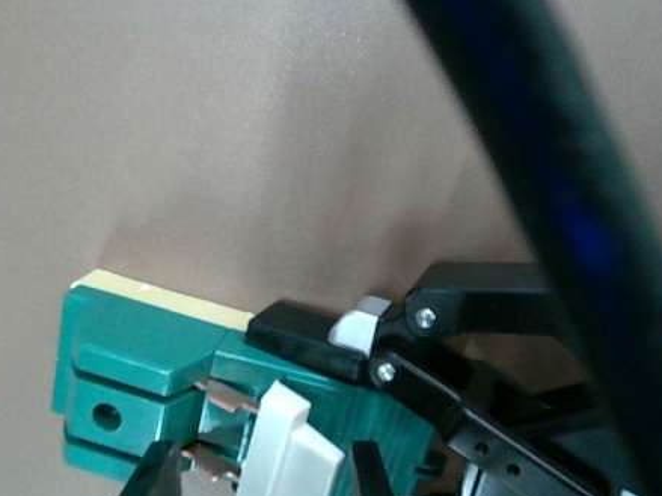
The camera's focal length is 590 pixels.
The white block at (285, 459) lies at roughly 6 inches from the camera.
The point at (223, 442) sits 7 inches from the camera.
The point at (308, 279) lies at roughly 7 inches from the camera.
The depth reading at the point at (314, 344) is 6 inches.
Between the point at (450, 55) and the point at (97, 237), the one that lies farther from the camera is the point at (97, 237).
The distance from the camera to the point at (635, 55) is 6 inches.
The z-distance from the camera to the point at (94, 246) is 8 inches.
